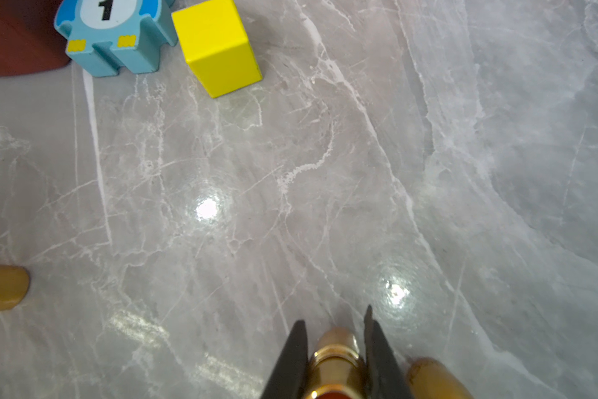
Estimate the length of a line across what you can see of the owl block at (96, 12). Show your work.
True size ≈ 5.7 cm
Edge pixels: (56, 14), (169, 9)
Size in pixels = sqrt((169 - 56)^2 + (14 - 9)^2) = 113 px
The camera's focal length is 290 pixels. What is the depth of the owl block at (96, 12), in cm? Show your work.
Distance from the camera = focal length * true size / size in pixels = 290 * 5.7 / 113 = 14.6 cm
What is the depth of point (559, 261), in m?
0.131
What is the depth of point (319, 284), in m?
0.129
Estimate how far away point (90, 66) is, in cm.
15.3
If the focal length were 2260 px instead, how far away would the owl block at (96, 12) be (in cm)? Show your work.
Distance from the camera = focal length * true size / size in pixels = 2260 * 5.7 / 113 = 114.0 cm
